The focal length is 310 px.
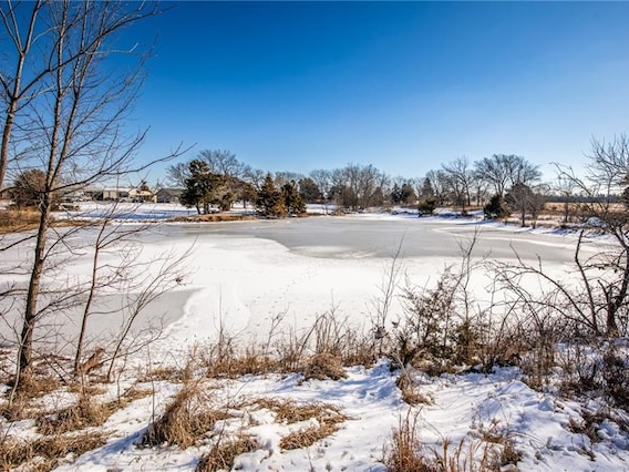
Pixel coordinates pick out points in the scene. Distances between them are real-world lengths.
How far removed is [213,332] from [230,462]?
386 cm

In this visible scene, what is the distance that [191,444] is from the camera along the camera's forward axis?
209cm

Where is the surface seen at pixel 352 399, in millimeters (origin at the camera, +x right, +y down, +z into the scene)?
(364, 1536, 2891)

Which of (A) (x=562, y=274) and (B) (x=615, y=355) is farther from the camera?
(A) (x=562, y=274)

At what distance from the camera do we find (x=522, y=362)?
3.32 m

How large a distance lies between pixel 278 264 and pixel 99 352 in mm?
7334

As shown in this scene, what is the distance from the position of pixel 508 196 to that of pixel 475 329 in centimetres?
3880

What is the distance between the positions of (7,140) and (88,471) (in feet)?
9.35

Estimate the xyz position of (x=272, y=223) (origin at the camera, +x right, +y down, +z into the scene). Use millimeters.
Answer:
(-4301, -1337, 32489)

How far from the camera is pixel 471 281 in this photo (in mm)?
8488

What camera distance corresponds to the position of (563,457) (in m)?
1.91

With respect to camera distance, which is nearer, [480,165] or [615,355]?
[615,355]

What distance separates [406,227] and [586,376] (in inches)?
961

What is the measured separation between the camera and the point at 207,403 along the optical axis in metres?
2.53

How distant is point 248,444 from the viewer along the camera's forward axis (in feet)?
6.85

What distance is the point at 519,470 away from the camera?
180cm

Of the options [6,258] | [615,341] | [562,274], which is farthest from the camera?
[6,258]

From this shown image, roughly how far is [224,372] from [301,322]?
2416mm

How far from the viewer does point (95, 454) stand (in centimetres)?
202

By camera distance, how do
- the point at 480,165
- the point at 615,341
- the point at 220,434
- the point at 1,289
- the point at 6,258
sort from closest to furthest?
the point at 220,434 → the point at 615,341 → the point at 1,289 → the point at 6,258 → the point at 480,165

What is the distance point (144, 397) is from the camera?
297 cm

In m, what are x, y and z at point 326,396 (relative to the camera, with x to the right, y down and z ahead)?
(0.12, 1.53, 2.94)

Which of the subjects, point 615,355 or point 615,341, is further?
point 615,341
